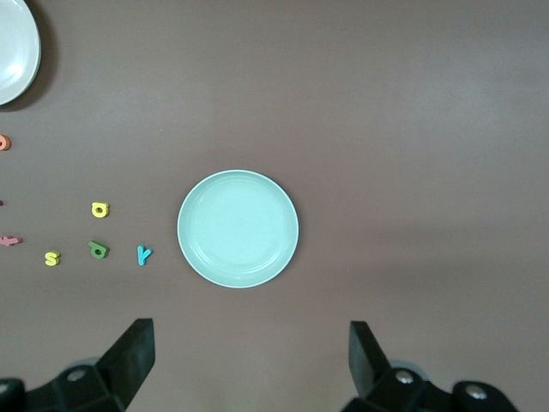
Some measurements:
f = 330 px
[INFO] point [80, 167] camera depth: 55.4 centimetres.
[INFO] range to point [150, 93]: 53.4 centimetres.
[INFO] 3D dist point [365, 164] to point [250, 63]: 24.7 centimetres.
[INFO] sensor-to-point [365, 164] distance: 55.1 centimetres.
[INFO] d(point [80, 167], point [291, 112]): 36.5 centimetres.
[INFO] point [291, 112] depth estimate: 53.8 centimetres.
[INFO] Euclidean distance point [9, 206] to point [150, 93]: 31.6 centimetres.
